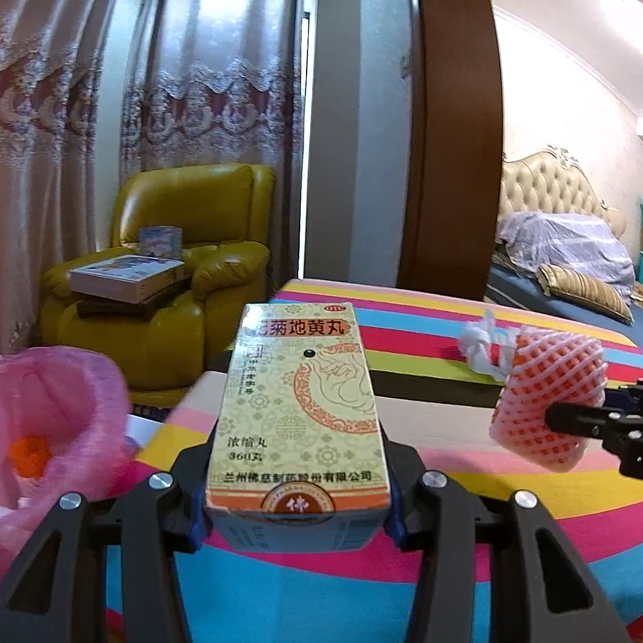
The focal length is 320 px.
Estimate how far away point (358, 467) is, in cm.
8.3
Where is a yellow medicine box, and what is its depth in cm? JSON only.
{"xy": [300, 410], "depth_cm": 9.9}
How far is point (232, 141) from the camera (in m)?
1.539
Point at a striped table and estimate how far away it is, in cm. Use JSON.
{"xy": [352, 597], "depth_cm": 12.6}
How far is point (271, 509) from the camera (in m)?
0.075
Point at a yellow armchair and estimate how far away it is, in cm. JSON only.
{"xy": [229, 268], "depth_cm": 96.6}
